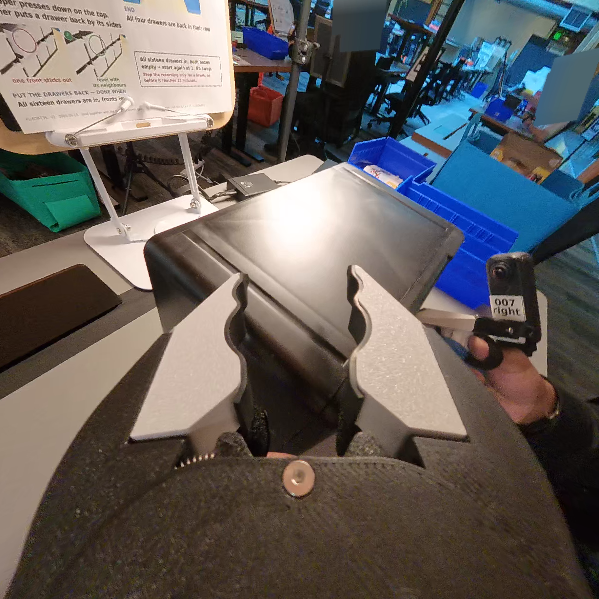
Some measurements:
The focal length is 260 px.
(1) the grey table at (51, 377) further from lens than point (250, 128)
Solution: No.
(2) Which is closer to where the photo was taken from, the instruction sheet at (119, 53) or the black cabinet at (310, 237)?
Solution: The black cabinet.
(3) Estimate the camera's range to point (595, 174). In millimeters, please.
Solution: 1263 mm.
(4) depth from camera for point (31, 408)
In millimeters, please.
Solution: 267 mm.
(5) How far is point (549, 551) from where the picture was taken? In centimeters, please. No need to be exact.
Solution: 4 cm.
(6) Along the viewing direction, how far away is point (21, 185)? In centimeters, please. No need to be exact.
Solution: 125 cm.
